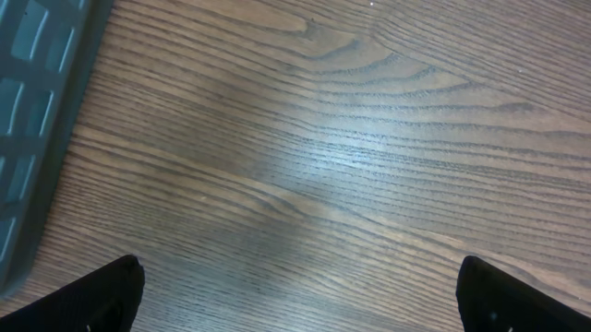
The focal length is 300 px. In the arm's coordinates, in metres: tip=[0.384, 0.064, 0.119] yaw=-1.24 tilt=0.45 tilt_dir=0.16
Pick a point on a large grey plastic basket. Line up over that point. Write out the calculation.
Large grey plastic basket: pixel (50, 28)
Where the gripper would land: (281, 209)
Error right in the image ~ -0.116 m
Error up in the image ~ 0.100 m
Image right, in the arm's axes = (cos(yaw), sin(yaw)) = (cos(-1.24), sin(-1.24)) = (0.325, -0.946)
Image up, in the arm's axes = (-sin(yaw), cos(yaw)) = (0.946, 0.325)
Move = error right * image right + error up * image up = -0.116 * (0.325, -0.946) + 0.100 * (0.946, 0.325) = (0.057, 0.142) m
New position = tip + move = (0.384, 0.064) + (0.057, 0.142) = (0.441, 0.206) m
Length of the move = sqrt(0.057**2 + 0.142**2) = 0.153 m
Lined up to begin with (within 0.02 m)? 0.153 >= 0.02, so no
